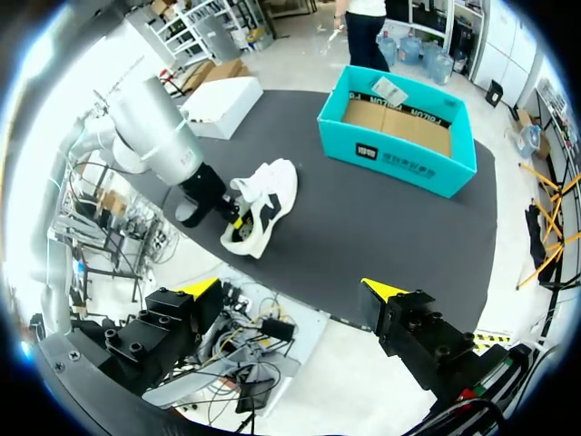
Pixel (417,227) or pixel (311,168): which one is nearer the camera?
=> Pixel (417,227).
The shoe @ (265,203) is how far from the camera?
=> 46.1 centimetres.
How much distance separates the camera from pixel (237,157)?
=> 64.6 centimetres.
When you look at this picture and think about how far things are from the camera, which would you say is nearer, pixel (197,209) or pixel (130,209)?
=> Pixel (197,209).
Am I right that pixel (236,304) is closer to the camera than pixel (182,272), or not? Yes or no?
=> Yes.
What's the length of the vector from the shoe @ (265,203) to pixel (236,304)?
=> 91.4 centimetres.
